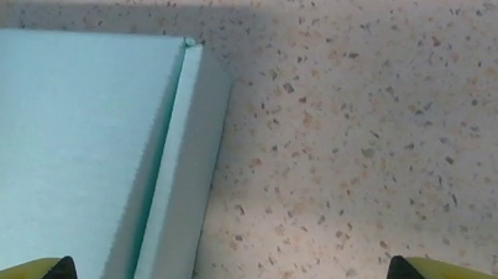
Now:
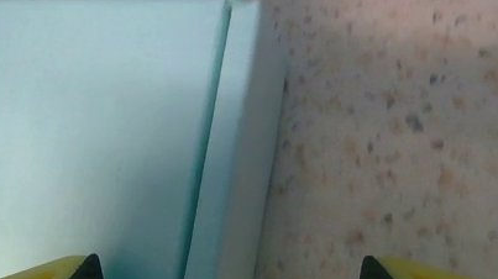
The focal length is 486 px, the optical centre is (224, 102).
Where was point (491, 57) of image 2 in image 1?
[334, 44]
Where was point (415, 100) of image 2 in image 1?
[290, 75]
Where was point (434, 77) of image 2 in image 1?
[301, 60]
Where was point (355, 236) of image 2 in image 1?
[255, 164]
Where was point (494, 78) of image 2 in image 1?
[336, 57]
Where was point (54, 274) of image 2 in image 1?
on the gripper
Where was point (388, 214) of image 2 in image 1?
[275, 148]
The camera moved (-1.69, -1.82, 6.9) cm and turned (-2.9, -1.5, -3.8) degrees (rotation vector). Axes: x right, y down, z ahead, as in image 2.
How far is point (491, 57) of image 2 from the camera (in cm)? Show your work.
Same point in image 1: (334, 44)
Lens distortion: small
With the camera's turn undone = (334, 44) rotated by (2.9, 1.5, 3.8) degrees = (353, 26)
Parallax in x = 353 - 491 = -138 px
Pixels from centre = 353 - 224 = 129 px
Depth = (focal length * move right - pixels from centre * move ahead) / parallax = (486 * (-1.69) - 129 * 6.9) / (-138) = (-821.34 - 890.1) / (-138) = -1711.44 / (-138) = 12.4 cm
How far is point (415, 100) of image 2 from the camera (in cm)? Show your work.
Same point in image 1: (290, 75)
Lens distortion: small
With the camera's turn undone = (290, 75) rotated by (2.9, 1.5, 3.8) degrees = (306, 55)
Parallax in x = 306 - 415 = -109 px
Pixels from centre = 306 - 224 = 82 px
Depth = (focal length * move right - pixels from centre * move ahead) / parallax = (486 * (-1.69) - 82 * 6.9) / (-109) = (-821.34 - 565.8) / (-109) = -1387.14 / (-109) = 12.7 cm
